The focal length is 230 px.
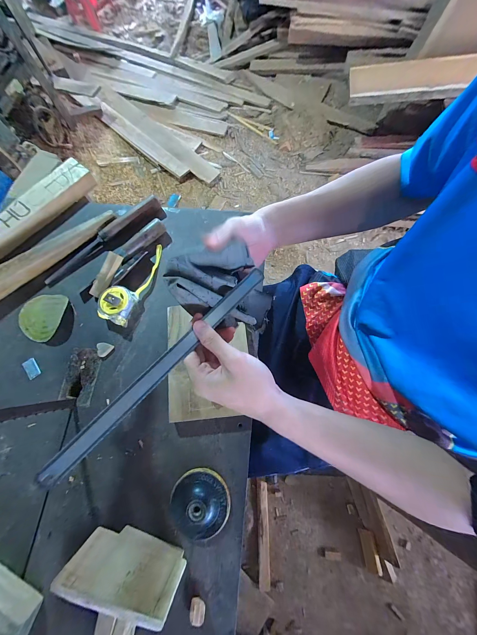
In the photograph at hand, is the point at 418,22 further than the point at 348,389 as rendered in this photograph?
Yes

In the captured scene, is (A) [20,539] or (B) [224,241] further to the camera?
(A) [20,539]

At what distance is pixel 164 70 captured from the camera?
1.826m

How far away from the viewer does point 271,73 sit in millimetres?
1759

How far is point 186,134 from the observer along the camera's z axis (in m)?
1.628

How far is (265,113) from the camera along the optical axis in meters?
1.702

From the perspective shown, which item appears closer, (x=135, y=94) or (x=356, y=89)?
(x=356, y=89)

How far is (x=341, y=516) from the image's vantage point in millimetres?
953

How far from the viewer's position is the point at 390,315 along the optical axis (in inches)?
12.01

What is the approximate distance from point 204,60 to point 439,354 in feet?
9.086

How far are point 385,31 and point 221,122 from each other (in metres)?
1.113

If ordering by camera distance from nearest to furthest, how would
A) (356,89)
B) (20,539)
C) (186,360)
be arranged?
1. (186,360)
2. (20,539)
3. (356,89)

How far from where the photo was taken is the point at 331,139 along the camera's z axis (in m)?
1.608

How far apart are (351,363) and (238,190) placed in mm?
1484

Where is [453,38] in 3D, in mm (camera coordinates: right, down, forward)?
(1177, -1527, 1242)

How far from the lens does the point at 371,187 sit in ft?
1.047

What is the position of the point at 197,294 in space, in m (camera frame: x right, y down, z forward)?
(-0.046, -0.026, 0.256)

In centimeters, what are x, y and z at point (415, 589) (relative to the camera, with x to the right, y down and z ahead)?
(64.8, 99.8, 83.3)

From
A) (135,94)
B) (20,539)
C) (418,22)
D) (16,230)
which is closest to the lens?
(20,539)

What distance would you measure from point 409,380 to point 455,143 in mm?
261

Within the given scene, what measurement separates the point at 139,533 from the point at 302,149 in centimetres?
202.5

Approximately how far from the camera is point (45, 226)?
530 mm

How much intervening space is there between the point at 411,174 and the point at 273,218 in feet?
0.589
